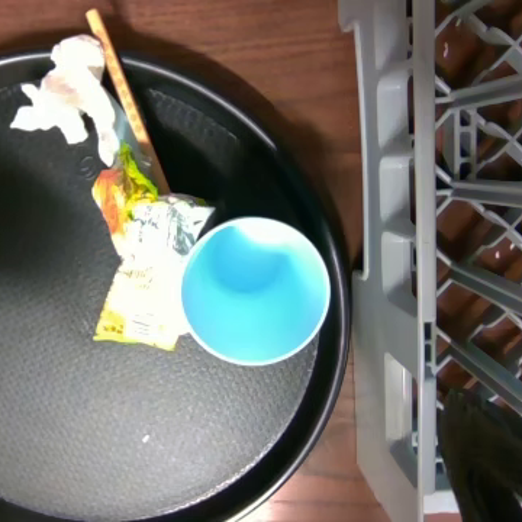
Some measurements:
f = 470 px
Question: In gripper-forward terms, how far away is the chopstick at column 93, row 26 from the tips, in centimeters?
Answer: 23 cm

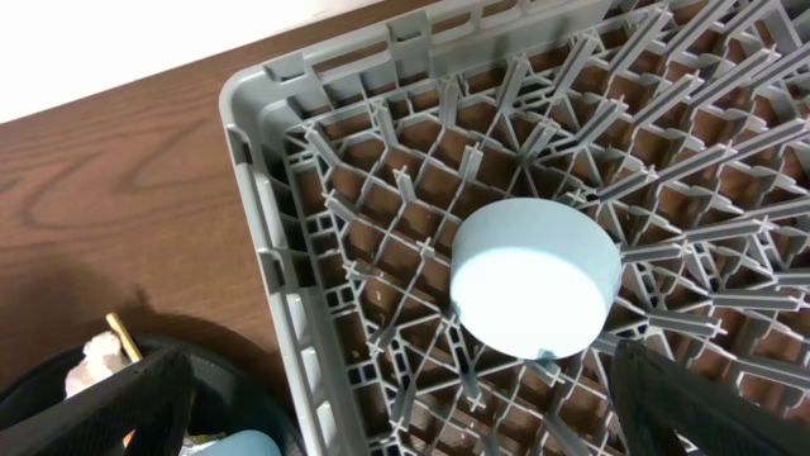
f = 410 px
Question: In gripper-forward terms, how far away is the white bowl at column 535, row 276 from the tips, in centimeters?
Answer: 14 cm

